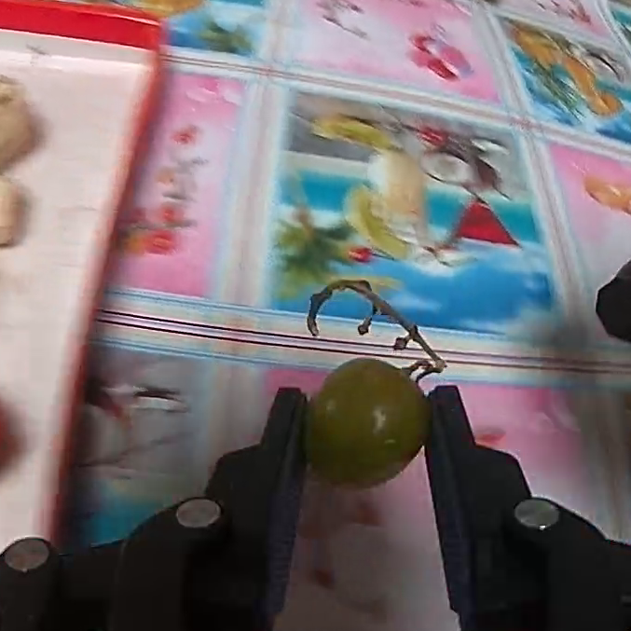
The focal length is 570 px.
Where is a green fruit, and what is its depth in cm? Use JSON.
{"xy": [369, 415], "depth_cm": 10.7}
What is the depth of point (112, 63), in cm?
24.5
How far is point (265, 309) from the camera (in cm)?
19.8
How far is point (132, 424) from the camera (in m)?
0.161
